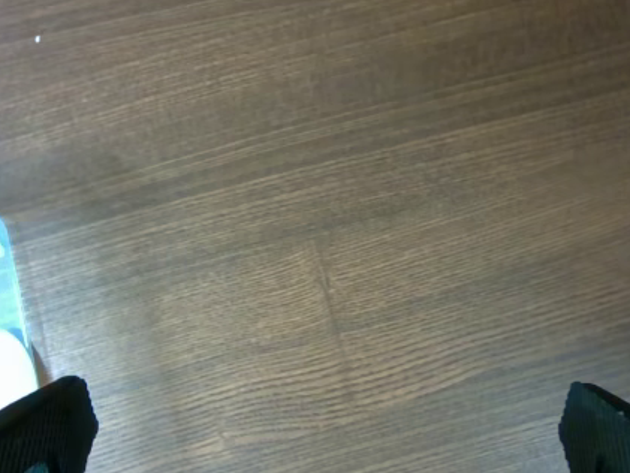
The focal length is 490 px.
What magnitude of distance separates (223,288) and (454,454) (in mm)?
156

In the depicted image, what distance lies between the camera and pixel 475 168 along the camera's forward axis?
28.8cm

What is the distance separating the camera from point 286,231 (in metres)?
0.28

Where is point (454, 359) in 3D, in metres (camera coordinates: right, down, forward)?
(0.078, 0.069, 0.270)

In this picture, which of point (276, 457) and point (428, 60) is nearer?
point (276, 457)

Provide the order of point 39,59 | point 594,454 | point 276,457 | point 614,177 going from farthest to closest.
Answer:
point 39,59 → point 614,177 → point 276,457 → point 594,454

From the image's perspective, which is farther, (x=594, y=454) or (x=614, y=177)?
(x=614, y=177)

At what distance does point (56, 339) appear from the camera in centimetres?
27.7

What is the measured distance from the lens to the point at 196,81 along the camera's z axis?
30.2 centimetres

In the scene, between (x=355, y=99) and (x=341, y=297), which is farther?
(x=355, y=99)

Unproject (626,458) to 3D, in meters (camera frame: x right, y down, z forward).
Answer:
(0.049, 0.035, 0.075)

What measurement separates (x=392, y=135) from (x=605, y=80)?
140mm

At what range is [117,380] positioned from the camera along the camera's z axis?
27.2cm

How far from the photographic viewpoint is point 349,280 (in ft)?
0.91

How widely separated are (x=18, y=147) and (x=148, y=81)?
0.09 m

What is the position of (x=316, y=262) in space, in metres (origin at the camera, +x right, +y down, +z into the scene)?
(0.001, 0.015, 0.281)

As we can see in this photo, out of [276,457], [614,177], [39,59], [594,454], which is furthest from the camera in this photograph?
[39,59]

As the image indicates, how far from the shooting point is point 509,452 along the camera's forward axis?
10.27 inches

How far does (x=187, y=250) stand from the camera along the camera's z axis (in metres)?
0.28

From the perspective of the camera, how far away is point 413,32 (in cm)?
30.4

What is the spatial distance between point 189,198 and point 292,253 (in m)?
0.07

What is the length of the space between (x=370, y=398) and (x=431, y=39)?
0.22 meters

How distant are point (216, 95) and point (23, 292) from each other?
161 millimetres
